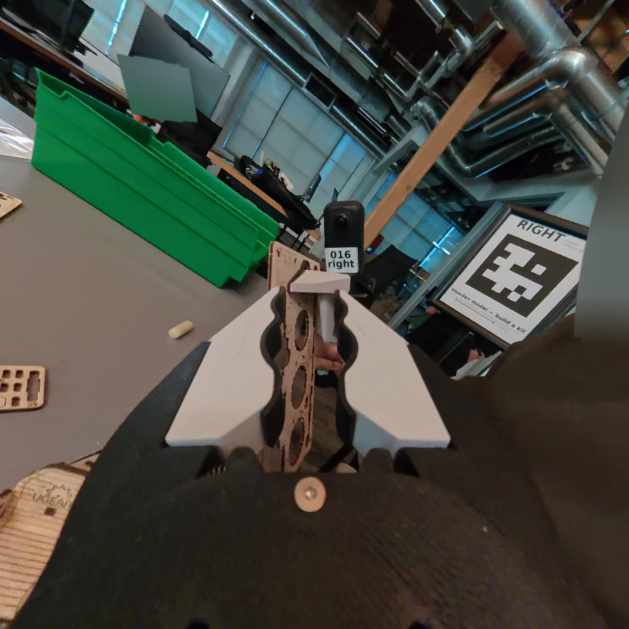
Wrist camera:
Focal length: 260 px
Question: Work out which of the surface at x=42, y=58 and the surface at x=506, y=401 is closer to the camera.
Answer: the surface at x=506, y=401

Question: how far away is the surface at x=10, y=53 from the camera in this shot
Answer in centimetres. No need to be exact. Spell it out.
Answer: one hundred fifty-two centimetres

Question: How far off is the surface at x=480, y=253 from whoever took this picture, in centimetres? No need to be exact. Spell it out.
Answer: sixty-seven centimetres

Question: Is the surface at x=373, y=77 more in the foreground than the surface at x=575, y=173? Reply YES or NO.
Answer: NO

Question: distance from camera to the surface at x=583, y=20, in centimetres? No need to be exact. Spell it out.
Answer: one hundred ninety-eight centimetres

